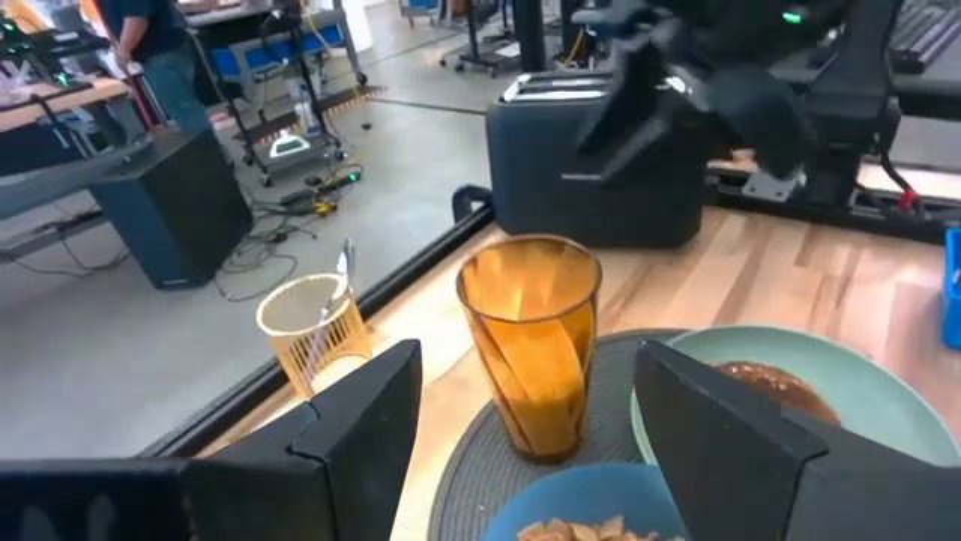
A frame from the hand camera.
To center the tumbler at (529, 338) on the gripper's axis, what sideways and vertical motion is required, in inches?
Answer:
right 0.6 in; down 2.9 in
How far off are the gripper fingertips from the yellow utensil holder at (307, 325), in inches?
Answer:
approx. 13.4 in
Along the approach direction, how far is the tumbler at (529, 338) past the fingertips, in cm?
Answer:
approx. 15.3 cm
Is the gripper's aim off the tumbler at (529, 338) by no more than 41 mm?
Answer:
no
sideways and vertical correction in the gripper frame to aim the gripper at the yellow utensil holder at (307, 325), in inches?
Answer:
left 6.3 in; down 4.9 in
